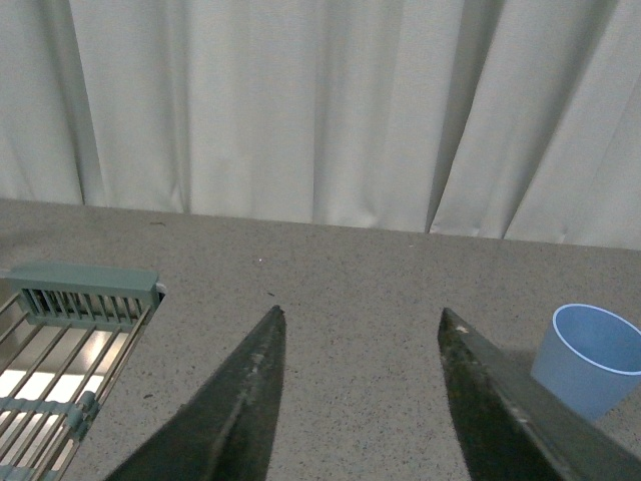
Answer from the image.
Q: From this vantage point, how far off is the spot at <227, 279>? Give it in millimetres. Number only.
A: 534
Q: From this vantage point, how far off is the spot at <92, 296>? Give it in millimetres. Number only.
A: 494
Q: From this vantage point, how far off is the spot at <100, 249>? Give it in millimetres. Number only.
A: 575
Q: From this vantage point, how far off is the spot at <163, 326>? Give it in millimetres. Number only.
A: 461
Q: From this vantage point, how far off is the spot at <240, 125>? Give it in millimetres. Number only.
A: 575
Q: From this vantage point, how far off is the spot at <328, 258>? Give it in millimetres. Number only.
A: 585
